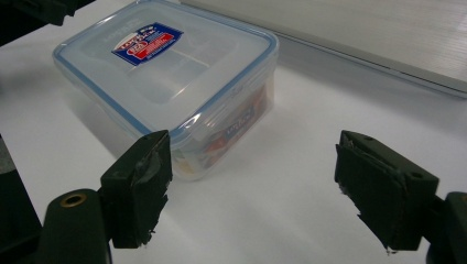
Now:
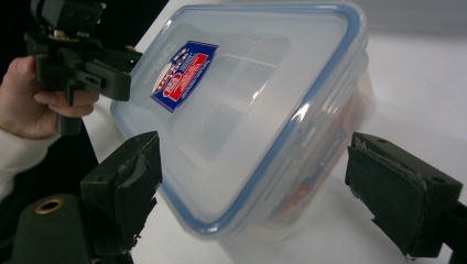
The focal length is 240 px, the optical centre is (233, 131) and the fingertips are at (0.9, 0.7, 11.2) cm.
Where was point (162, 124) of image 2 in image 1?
[123, 73]
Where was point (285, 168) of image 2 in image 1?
[222, 108]
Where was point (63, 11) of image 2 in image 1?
out of view
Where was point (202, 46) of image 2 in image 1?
[168, 29]
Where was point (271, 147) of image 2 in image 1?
[215, 94]
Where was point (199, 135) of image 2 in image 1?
[156, 86]
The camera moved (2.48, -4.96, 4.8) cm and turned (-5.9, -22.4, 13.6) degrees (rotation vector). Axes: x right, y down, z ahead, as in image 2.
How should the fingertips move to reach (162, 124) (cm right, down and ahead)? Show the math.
Match in image 1: (123, 73)
Lens distortion: small
Corrected for the turn = (123, 73) rotated by (5.9, 22.4, -13.6) degrees = (209, 68)
Parallax in y = 68 − 124 = -56 px
Pixels from centre = 68 − 131 = -63 px
Depth = (focal length × move down − pixels from centre × move ahead) ÷ parallax = (240 × (-4.96) − (-63) × 4.8) ÷ (-56) = (-1190.4 − (-302.4)) ÷ (-56) = -888 ÷ (-56) = 15.9 cm
Right of the camera = (x − centre x) × depth ÷ focal length = (162 − 233) × 15.9 ÷ 240 = -4.7 cm
Down from the camera = (y − centre y) × depth ÷ focal length = (124 − 131) × 15.9 ÷ 240 = -0.5 cm
From the fingertips = (right, down, depth) − fingertips = (-4.7, -0.5, 15.9) − (0.9, 0.7, 11.2) = (-5.6, -1.2, 4.7) cm
Between the fingers? no
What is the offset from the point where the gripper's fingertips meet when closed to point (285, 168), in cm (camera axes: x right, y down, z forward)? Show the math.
Match in image 1: (222, 108)
Lens distortion: small
Corrected for the turn = (222, 108) rotated by (5.9, 22.4, -13.6) degrees = (310, 72)
Parallax in y = 72 − 168 = -96 px
Pixels from centre = 72 − 131 = -59 px
Depth = (focal length × move down − pixels from centre × move ahead) ÷ parallax = (240 × (-4.96) − (-59) × 4.8) ÷ (-96) = (-1190.4 − (-283.2)) ÷ (-96) = -907.2 ÷ (-96) = 9.5 cm
Right of the camera = (x − centre x) × depth ÷ focal length = (285 − 233) × 9.5 ÷ 240 = 2.1 cm
Down from the camera = (y − centre y) × depth ÷ focal length = (168 − 131) × 9.5 ÷ 240 = 1.5 cm
From the fingertips = (right, down, depth) − fingertips = (2.1, 1.5, 9.5) − (0.9, 0.7, 11.2) = (1.2, 0.8, -1.7) cm
Between the fingers? yes
